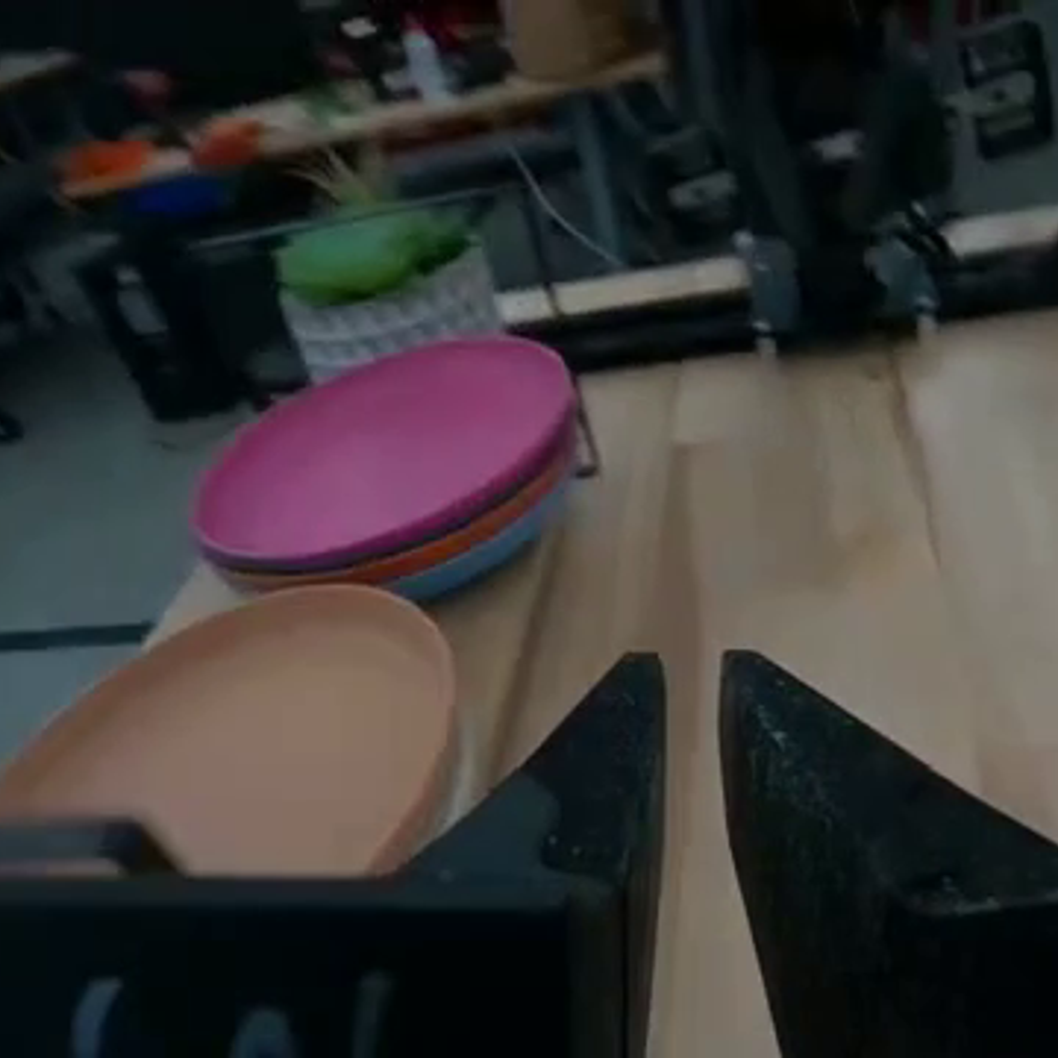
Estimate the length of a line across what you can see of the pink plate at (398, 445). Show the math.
Physical span ≈ 18.7 cm
Opposite edges: (194, 528), (571, 387)
Span in the image = √((571 - 194)² + (528 - 387)²) = 403 px
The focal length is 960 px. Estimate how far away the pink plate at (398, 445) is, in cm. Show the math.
Distance = focal length × physical span / span in the image = 960 × 18.7 / 403 = 44.5 cm
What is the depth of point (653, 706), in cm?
9.0
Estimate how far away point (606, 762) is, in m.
0.076
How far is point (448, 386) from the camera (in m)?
0.513
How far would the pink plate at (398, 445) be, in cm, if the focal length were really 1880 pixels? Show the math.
Distance = focal length × physical span / span in the image = 1880 × 18.7 / 403 = 87.2 cm
